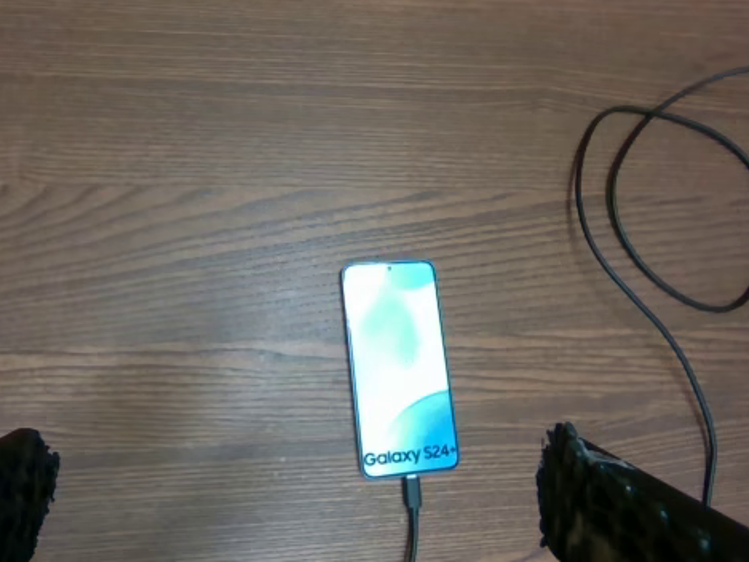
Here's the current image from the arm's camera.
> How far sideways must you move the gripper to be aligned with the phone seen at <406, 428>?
7.6cm to the right or so.
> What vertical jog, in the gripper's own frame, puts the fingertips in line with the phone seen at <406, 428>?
Go 19.6cm down.
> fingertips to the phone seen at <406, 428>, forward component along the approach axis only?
Roughly 22.2cm.
